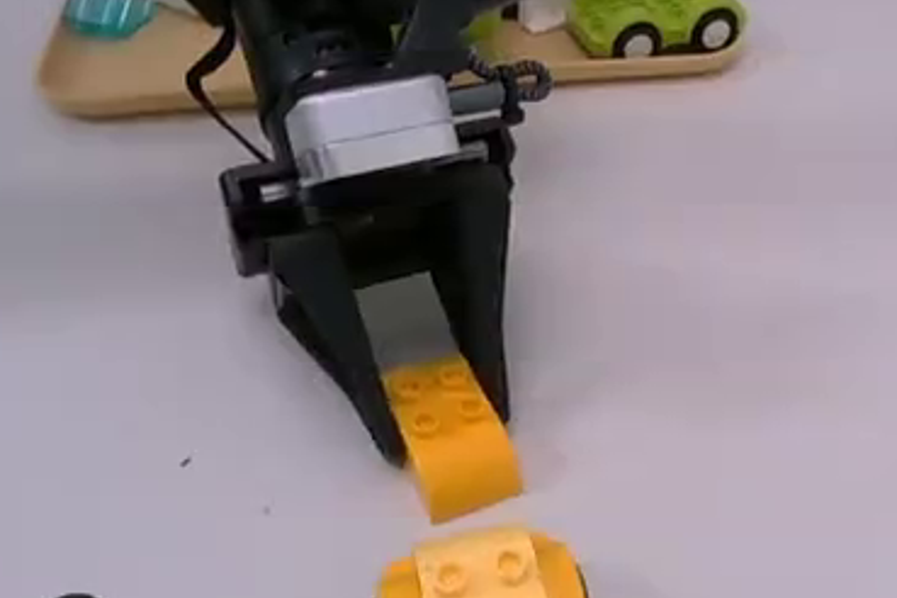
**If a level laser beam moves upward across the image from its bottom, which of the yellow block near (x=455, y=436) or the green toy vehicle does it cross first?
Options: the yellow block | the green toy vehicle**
the yellow block

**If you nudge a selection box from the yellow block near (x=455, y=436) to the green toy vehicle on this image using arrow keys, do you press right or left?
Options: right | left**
right

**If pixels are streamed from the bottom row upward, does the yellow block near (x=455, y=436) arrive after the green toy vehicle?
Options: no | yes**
no

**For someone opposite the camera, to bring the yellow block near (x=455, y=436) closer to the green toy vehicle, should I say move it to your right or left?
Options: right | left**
left

